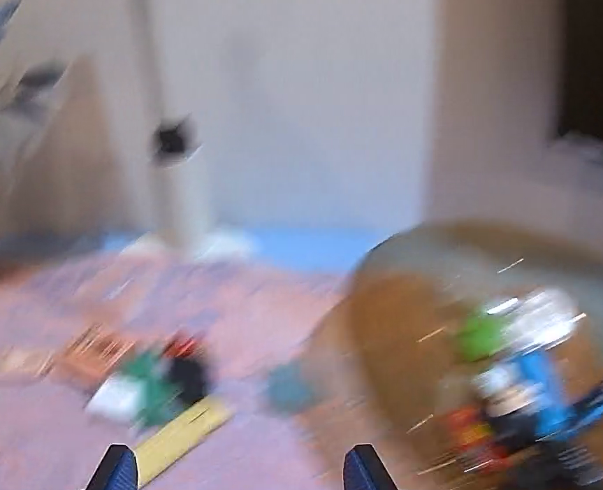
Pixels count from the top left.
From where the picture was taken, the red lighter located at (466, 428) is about 237 mm away.
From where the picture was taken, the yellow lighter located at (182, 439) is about 229 mm away.
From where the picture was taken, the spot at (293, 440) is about 241 mm away.
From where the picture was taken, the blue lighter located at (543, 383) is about 262 mm away.
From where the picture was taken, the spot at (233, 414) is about 258 mm away.
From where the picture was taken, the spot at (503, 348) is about 295 mm away.
